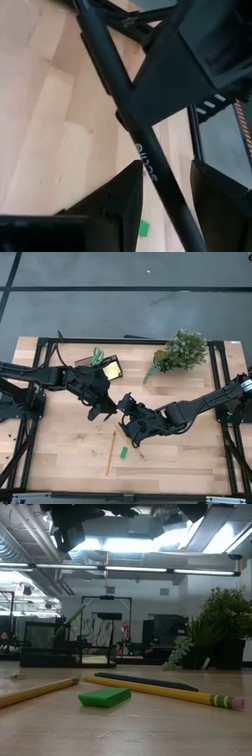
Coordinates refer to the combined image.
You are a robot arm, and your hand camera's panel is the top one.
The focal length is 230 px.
Is the black pen @ (154, 175) left or right of the gripper, and by how much? Report lengths in centimetres. Format: JSON Count left as positive.
Answer: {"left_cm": 0.4}
by how far is the black pen @ (154, 175) above or below the gripper axis in the wrist cam image
Report lengths in centimetres. Format: JSON Use signs: + is down.
Answer: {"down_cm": 0.2}
